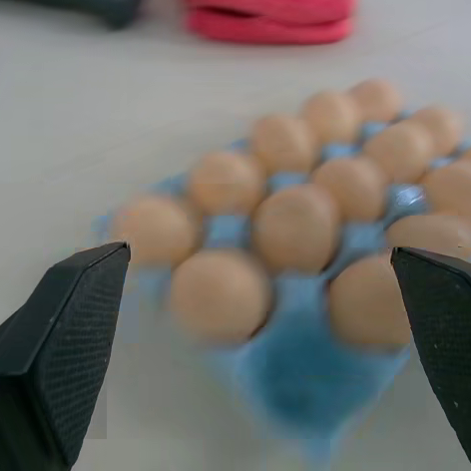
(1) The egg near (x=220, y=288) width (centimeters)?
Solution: ~4.0 cm
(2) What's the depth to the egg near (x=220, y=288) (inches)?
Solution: ~5.8 in
